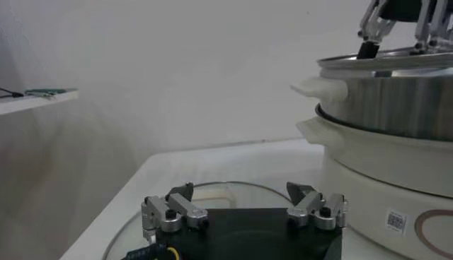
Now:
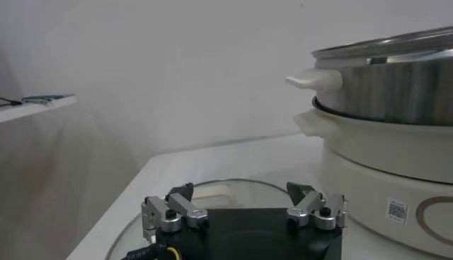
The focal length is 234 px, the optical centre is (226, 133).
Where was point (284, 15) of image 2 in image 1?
[289, 21]
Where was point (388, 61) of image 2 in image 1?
[393, 75]
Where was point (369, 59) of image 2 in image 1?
[374, 72]
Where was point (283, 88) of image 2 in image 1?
[285, 93]
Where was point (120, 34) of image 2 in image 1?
[126, 32]
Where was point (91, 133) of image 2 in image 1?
[92, 129]
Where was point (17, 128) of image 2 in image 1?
[17, 121]
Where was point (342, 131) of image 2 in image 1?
[344, 140]
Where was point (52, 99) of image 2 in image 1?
[55, 94]
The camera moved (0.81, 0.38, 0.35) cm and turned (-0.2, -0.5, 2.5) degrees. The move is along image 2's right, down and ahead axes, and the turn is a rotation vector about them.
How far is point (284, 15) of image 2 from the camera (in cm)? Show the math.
Match in image 1: (289, 21)
Lens distortion: small
Corrected for the turn = (289, 21) rotated by (0.2, 0.5, -2.5) degrees = (286, 17)
Disparity in x = 286 - 284 = 2 px, too small to triangulate
Estimated depth: about 57.5 cm
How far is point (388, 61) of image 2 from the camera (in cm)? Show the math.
Match in image 1: (393, 75)
Lens distortion: small
Corrected for the turn = (393, 75) rotated by (0.2, 0.5, -2.5) degrees = (394, 66)
Disparity in x = 394 - 388 = 6 px, too small to triangulate
Estimated depth: about 21.2 cm
